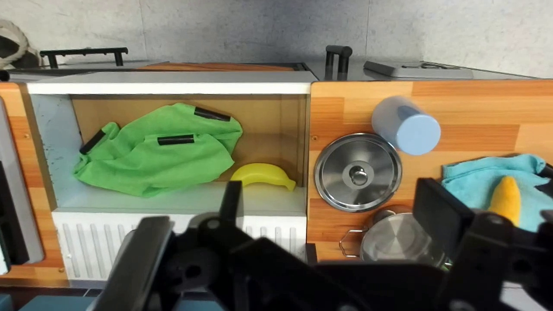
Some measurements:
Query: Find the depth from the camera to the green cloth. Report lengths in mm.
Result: 449
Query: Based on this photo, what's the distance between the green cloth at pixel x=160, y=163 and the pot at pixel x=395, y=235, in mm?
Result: 324
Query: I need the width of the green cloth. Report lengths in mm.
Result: 113
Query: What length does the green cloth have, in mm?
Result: 254
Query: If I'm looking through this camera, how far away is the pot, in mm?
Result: 370
